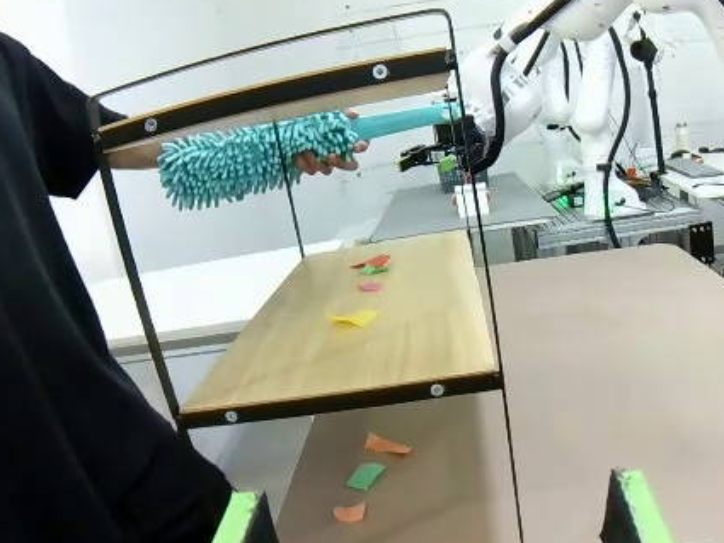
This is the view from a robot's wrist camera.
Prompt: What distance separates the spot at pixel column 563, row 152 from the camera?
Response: About 2.525 m from the camera.

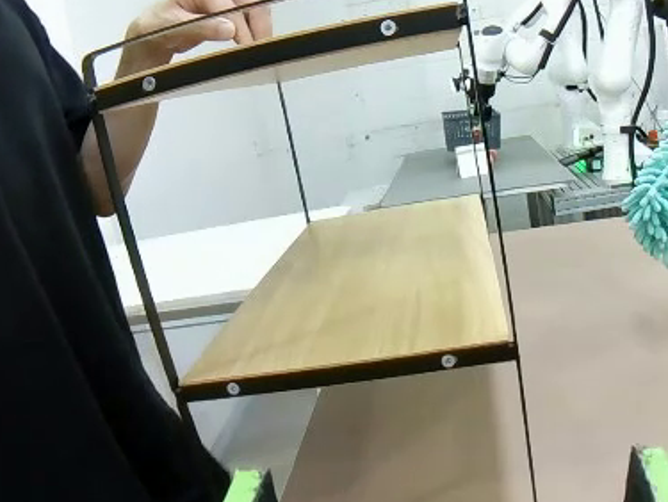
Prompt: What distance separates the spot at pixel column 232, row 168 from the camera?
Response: About 2.878 m from the camera.

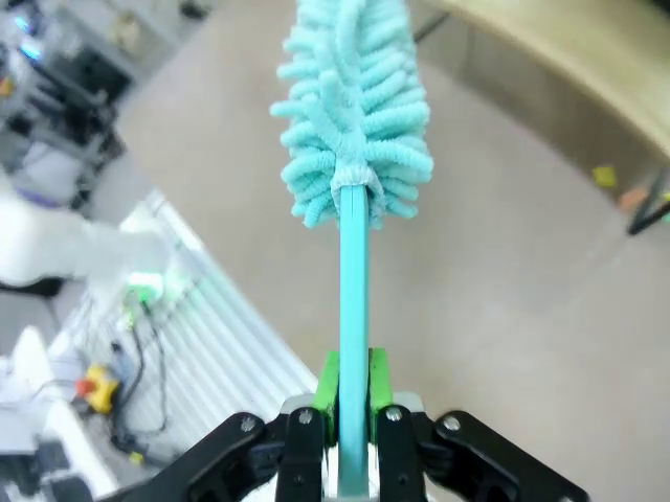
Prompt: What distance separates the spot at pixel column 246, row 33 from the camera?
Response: About 0.579 m from the camera.

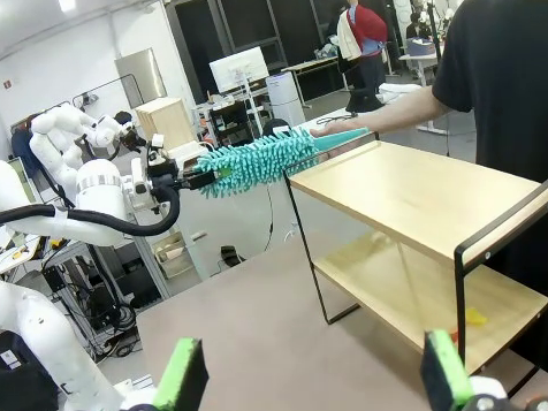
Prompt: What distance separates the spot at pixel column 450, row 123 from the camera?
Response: About 4.092 m from the camera.

